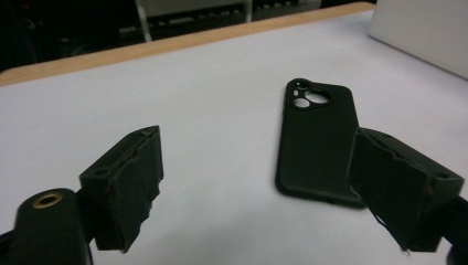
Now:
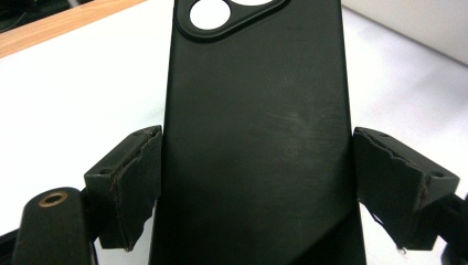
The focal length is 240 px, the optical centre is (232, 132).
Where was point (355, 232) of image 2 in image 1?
moved
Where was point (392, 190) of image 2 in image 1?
on the gripper
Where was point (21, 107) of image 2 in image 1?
[160, 88]
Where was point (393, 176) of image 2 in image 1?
on the gripper
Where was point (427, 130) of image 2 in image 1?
out of view
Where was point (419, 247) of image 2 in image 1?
on the gripper
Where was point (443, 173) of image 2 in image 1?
on the gripper
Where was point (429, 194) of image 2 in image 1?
on the gripper
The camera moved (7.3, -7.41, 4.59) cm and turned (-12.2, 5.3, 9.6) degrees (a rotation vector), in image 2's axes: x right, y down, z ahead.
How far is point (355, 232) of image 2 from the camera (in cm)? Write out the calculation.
Same point in image 1: it moved, so can't triangulate
Depth by eye ~ 8.8 cm
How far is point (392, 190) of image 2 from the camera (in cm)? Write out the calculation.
Same point in image 1: it moves with the camera, so can't triangulate
Depth by eye ~ 7.5 cm
